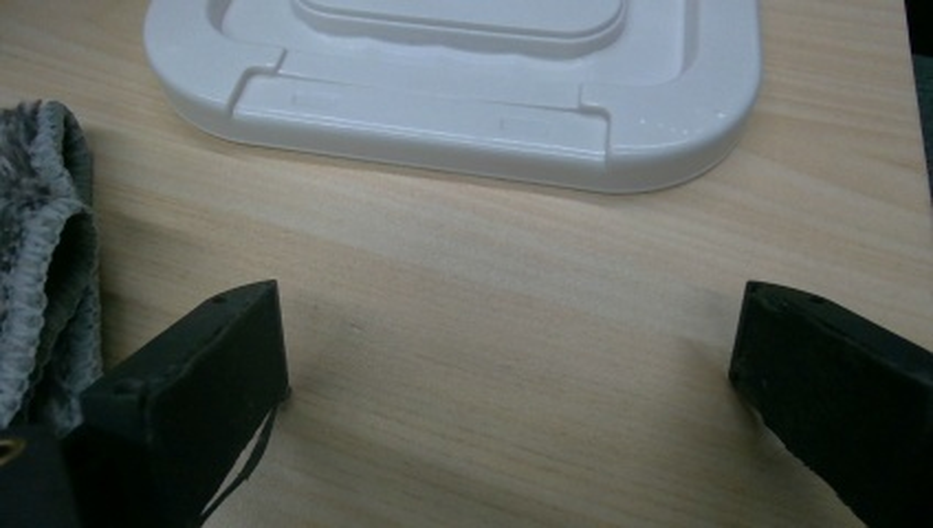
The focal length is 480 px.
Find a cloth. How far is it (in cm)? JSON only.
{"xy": [42, 254], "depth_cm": 8.5}
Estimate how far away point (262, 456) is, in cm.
9.3
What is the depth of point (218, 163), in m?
0.12
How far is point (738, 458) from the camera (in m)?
0.09
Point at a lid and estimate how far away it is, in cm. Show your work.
Pixel: (463, 108)
Opposite edges: (172, 96), (753, 96)
Size in the image = 753 - 172 = 581 px
Real size: about 14.4 cm
Depth = focal length * real size / size in the image = 480 * 14.4 / 581 = 11.9 cm
